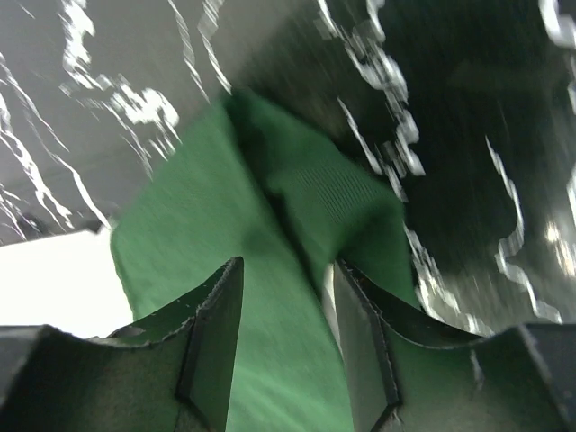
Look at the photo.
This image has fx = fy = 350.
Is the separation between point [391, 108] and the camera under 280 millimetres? yes
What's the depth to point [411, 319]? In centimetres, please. 8 centimetres
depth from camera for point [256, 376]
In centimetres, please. 20 centimetres
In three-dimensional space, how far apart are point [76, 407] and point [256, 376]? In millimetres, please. 173 millimetres
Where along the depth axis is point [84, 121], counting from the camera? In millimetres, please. 190 millimetres
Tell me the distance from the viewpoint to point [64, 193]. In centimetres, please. 23 centimetres
